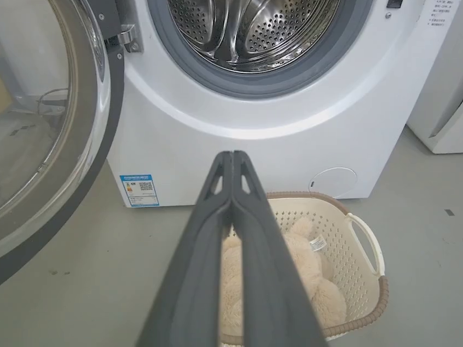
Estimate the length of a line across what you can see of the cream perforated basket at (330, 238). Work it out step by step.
Physical size ~ 23.0 cm
Endpoints: (311, 192), (366, 325)
Size in the image = sqrt((366 - 311)**2 + (325 - 192)**2) = 144 px
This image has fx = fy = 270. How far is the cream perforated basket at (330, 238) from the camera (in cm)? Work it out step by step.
Depth = focal length * physical size / size in the image = 270 * 23.0 / 144 = 43.1 cm
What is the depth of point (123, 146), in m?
0.527
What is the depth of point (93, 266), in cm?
56.6
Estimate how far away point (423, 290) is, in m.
0.520
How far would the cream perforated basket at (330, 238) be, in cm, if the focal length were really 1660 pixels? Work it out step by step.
Depth = focal length * physical size / size in the image = 1660 * 23.0 / 144 = 265.1 cm
